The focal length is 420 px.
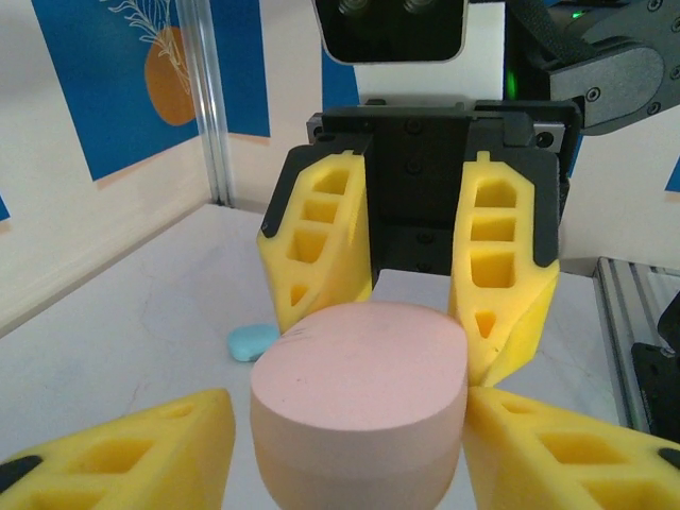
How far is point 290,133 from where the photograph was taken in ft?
2.577

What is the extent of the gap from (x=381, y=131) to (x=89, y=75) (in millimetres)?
612

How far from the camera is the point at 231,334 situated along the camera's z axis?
48.9 centimetres

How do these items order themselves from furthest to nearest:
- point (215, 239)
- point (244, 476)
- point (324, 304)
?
point (215, 239) > point (244, 476) > point (324, 304)

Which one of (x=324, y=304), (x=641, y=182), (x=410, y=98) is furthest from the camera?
(x=641, y=182)

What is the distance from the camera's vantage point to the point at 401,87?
0.151 m

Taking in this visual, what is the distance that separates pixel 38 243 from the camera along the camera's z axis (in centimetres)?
56.2

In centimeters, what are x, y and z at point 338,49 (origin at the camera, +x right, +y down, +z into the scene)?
(-0.1, -6.1, 12.3)

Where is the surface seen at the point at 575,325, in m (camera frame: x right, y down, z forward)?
(0.305, 0.093, 0.538)

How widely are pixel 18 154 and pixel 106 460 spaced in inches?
23.63

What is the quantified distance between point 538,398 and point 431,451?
1.438 ft

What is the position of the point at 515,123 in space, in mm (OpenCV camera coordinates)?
(53, -40, 126)

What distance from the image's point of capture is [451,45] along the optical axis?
11.6 centimetres

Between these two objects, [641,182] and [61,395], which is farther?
[641,182]

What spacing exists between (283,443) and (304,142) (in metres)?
0.759

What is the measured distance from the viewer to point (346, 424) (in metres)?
0.064

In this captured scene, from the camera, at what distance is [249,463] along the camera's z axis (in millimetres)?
381

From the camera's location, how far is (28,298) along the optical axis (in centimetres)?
56.2

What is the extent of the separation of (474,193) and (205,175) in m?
0.824

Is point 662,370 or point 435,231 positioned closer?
point 435,231

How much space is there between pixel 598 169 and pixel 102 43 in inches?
29.38

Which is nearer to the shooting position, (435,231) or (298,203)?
(298,203)

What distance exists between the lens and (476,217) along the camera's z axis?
0.361 ft
